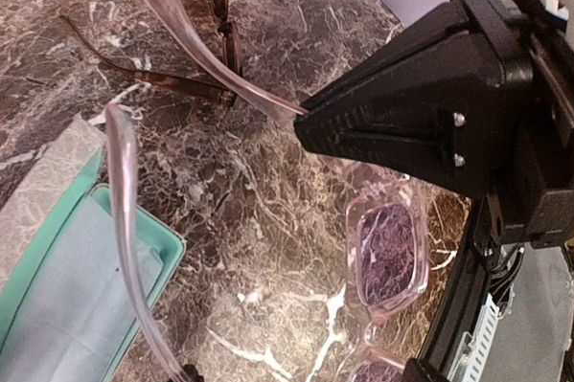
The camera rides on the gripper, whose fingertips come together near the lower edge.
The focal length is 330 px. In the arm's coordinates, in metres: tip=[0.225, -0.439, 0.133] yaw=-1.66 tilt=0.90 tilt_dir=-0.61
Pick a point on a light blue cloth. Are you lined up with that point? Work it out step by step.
Light blue cloth: pixel (75, 317)
Where the gripper would land if lowered vertically: (204, 345)
Gap right in the image ≈ -0.080 m
Gap up in the image ≈ 0.011 m
Image right, in the arm's axes = (cos(yaw), sin(yaw)) = (cos(-1.66), sin(-1.66)) = (-0.089, -0.996)
Image up, in the arm's axes = (-sin(yaw), cos(yaw)) = (0.996, -0.089)
Move = gap right * image right + gap up * image up = -0.080 * (-0.089, -0.996) + 0.011 * (0.996, -0.089) = (0.018, 0.079) m
Goal = tip + move = (0.225, -0.439) + (0.018, 0.079) = (0.243, -0.360) m
Distance to move = sqrt(0.018^2 + 0.079^2) = 0.081 m
Lined up (within 0.02 m)? 0.081 >= 0.02, so no
